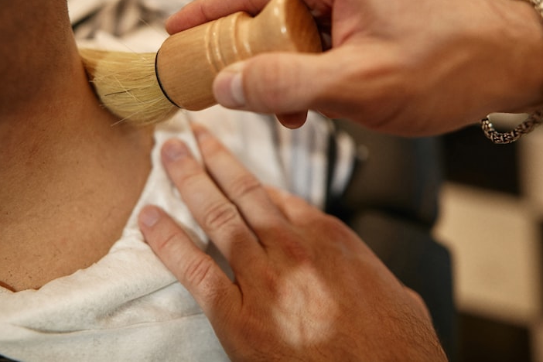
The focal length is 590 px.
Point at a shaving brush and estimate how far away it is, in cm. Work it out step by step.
Location: (196, 60)
Edge pixels: (98, 95), (312, 16)
Size in pixels = √((312 − 98)² + (95 − 16)²) = 228 px
Real size ≈ 10.2 cm
Depth = focal length × real size / size in pixels = 590 × 10.2 / 228 = 26.4 cm
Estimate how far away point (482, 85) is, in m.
0.250
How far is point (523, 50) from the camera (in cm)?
26.0
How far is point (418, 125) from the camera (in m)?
0.253
